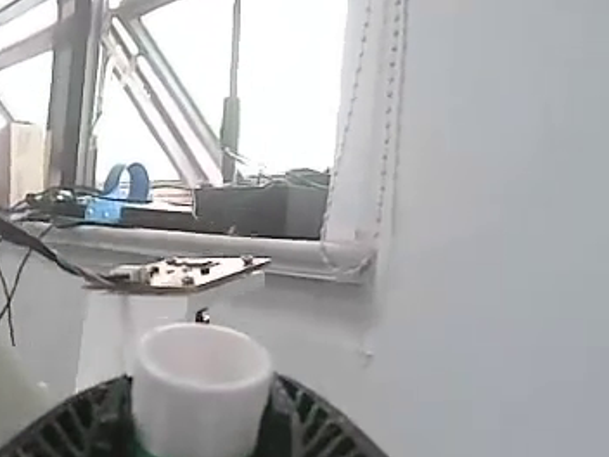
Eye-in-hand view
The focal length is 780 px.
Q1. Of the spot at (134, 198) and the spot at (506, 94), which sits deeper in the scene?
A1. spot at (134, 198)

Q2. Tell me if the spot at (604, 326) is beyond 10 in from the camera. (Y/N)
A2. Y

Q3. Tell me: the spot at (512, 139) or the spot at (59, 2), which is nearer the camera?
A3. spot at (512, 139)

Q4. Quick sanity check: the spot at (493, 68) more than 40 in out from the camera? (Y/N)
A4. N

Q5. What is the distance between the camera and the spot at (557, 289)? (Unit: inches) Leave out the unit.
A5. 21.0

